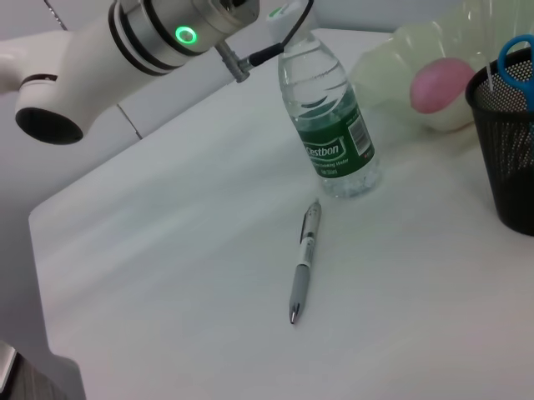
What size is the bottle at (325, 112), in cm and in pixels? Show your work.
Actual span ≈ 15.3 cm
Opposite edges: (291, 39), (363, 191)
Span in the image = √((363 - 291)² + (191 - 39)²) = 168 px
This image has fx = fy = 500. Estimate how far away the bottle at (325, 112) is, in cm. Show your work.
Distance = focal length × actual span / span in the image = 500 × 15.3 / 168 = 45.5 cm
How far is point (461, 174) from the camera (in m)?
0.43
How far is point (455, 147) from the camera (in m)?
0.47
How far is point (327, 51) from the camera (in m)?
0.42
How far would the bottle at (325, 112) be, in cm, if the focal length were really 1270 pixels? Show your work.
Distance = focal length × actual span / span in the image = 1270 × 15.3 / 168 = 115.7 cm
